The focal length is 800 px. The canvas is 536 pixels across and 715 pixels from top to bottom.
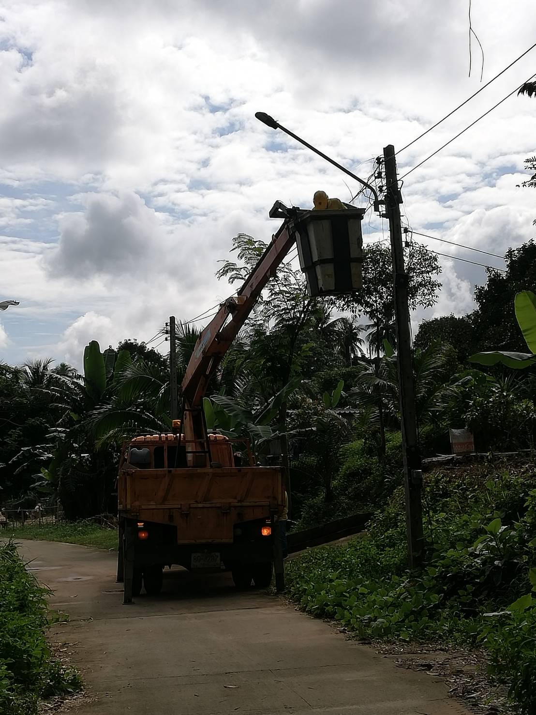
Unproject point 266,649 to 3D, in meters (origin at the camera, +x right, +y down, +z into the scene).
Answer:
(-0.02, 2.84, 7.81)

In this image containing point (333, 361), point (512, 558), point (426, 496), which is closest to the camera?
point (512, 558)

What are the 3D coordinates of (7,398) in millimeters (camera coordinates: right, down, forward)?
(-15454, 2444, 47750)

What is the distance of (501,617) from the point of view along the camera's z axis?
7.57 metres

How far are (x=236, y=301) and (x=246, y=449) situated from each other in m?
3.32

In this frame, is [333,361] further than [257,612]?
Yes

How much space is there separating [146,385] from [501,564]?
50.2 ft

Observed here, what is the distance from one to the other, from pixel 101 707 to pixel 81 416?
81.7 feet

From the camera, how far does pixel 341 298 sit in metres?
26.9

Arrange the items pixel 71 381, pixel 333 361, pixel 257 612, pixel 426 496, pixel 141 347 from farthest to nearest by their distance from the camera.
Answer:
pixel 141 347 → pixel 333 361 → pixel 71 381 → pixel 426 496 → pixel 257 612

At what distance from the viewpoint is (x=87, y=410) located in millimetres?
29891

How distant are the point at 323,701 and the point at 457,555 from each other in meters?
4.07

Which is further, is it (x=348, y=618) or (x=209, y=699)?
(x=348, y=618)

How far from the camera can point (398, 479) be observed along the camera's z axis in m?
19.8

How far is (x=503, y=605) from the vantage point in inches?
325

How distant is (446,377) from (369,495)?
4.11 meters

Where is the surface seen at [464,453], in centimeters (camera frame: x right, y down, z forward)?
(425, 208, 1736)

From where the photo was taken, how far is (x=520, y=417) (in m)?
17.5

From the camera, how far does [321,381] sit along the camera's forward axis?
120 ft

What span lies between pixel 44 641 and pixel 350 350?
4948 cm

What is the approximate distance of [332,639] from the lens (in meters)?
8.34

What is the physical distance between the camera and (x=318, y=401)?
23188 millimetres

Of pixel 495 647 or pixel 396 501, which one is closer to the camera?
pixel 495 647
